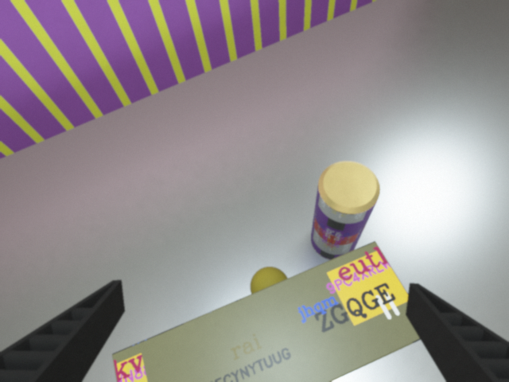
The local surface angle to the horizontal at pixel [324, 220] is 90 degrees.
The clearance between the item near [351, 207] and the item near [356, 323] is 33 millimeters.
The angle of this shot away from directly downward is 29 degrees.
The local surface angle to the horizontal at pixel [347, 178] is 0 degrees.
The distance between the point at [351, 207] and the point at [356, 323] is 97 millimeters.
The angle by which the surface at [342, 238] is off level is 90 degrees.
